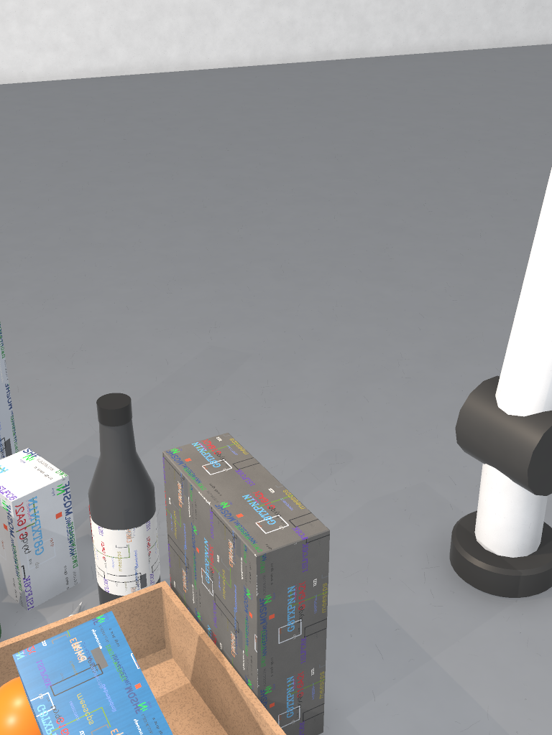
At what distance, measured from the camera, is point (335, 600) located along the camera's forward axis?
95.6cm

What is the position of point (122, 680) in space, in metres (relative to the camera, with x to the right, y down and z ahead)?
(-0.107, 0.218, 0.673)

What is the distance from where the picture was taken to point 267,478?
2.539ft

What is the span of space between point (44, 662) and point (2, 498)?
24.5 cm

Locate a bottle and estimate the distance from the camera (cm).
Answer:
[122,507], 85.8 cm

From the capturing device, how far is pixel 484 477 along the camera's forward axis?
0.951 m

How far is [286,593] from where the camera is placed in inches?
28.24

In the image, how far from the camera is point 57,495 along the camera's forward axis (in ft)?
3.014

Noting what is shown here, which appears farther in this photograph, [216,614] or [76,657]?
[216,614]

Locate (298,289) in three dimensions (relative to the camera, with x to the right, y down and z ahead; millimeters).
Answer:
(39, -135, 1674)

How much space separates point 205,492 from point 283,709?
0.186 metres

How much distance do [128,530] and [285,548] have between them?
22.2cm

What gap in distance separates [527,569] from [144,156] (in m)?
1.782

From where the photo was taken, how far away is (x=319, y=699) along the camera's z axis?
2.584 feet

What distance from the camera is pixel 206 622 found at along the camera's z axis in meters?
0.812

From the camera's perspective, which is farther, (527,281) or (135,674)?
(527,281)

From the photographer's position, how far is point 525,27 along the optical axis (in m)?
4.038

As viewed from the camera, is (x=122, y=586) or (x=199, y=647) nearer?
(x=199, y=647)
